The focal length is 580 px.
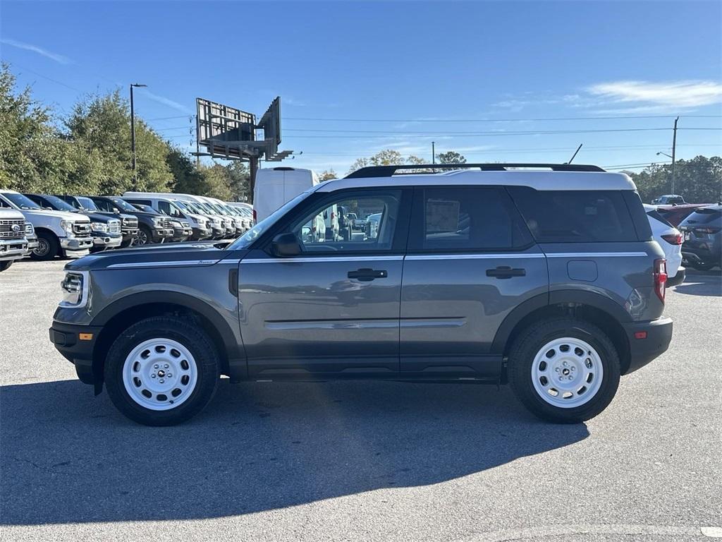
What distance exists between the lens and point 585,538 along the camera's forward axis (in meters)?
2.90

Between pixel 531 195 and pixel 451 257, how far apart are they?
81 cm

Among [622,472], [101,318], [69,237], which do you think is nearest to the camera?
[622,472]

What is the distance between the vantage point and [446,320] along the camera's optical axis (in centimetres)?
431

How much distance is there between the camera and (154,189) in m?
41.2

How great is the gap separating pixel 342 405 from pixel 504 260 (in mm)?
1799

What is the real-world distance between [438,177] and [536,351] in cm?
151

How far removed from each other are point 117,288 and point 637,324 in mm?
3866

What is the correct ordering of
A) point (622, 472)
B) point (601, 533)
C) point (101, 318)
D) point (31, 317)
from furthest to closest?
point (31, 317) → point (101, 318) → point (622, 472) → point (601, 533)

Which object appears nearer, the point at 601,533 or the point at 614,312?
the point at 601,533

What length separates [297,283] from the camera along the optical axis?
423 cm

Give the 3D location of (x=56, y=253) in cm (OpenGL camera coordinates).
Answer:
(-817, 48, -1565)

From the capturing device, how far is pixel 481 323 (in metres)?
4.32

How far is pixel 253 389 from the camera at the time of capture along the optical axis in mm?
5297

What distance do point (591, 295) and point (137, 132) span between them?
135 feet

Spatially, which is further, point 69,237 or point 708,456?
point 69,237

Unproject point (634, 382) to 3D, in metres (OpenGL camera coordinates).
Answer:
(2.56, -1.05, -5.46)

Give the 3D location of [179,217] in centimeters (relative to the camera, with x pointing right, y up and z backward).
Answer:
(-732, 215, -2350)

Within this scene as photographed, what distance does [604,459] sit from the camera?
382 centimetres

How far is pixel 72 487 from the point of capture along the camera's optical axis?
3.42 meters

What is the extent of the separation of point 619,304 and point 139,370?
3.61m

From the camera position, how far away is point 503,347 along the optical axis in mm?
4379
